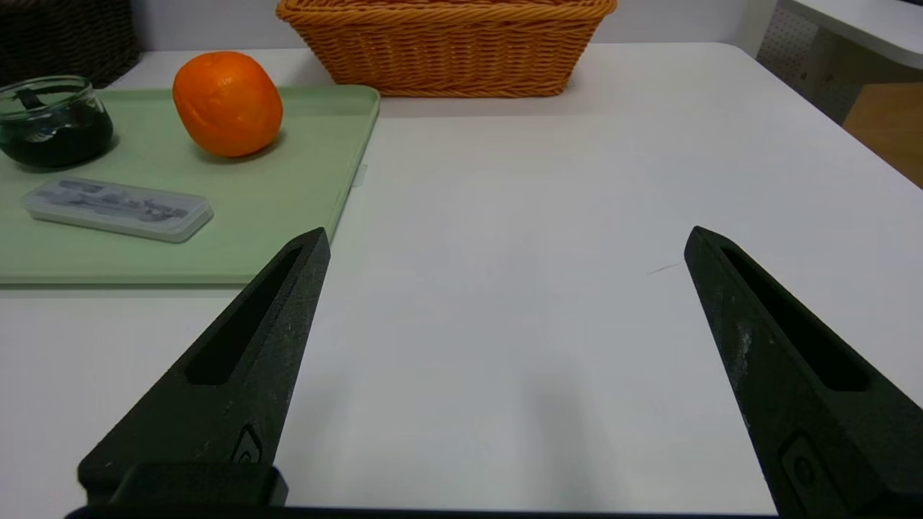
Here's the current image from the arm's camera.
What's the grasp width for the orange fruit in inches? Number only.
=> 2.8
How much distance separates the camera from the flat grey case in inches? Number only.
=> 11.9
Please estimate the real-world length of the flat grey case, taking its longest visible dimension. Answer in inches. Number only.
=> 5.0
